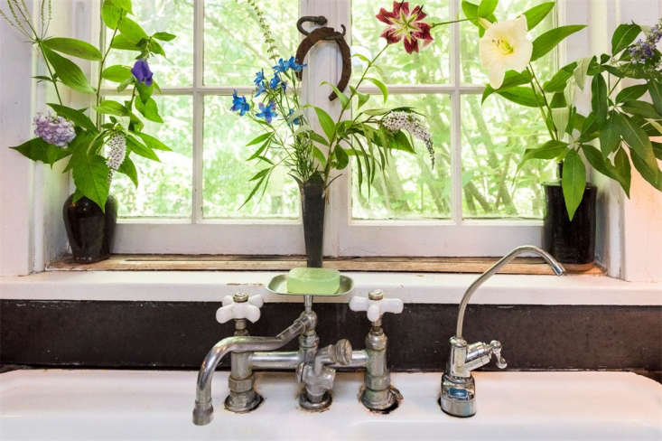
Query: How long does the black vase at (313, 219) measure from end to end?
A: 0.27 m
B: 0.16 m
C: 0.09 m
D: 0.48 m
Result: B
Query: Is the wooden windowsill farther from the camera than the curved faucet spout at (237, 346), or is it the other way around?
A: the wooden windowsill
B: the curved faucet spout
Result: A
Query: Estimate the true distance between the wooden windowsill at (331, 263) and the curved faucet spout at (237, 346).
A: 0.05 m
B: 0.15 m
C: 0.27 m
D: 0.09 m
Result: C
